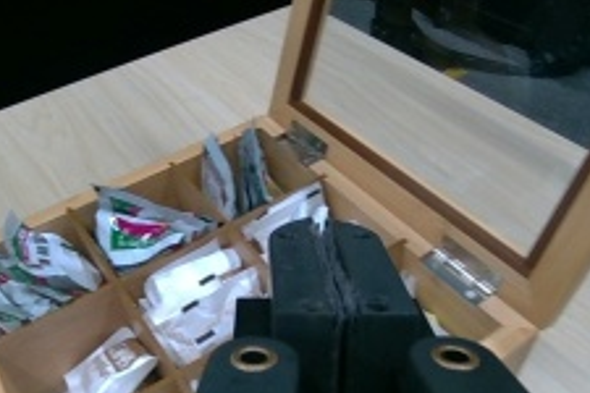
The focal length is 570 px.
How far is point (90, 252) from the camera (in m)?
0.329
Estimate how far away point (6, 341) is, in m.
0.279
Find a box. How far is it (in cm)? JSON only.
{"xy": [496, 286], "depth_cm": 28.2}
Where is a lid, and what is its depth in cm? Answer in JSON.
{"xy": [517, 213], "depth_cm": 27.5}
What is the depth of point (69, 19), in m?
0.967
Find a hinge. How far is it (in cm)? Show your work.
Position in the image: (452, 263)
Edge pixels: (436, 250), (491, 294)
Span in the image = √((491 − 436)² + (294 − 250)²) = 70 px
Actual span ≈ 3.6 cm
Depth = focal length × actual span ÷ span in the image = 570 × 3.6 ÷ 70 = 29.3 cm
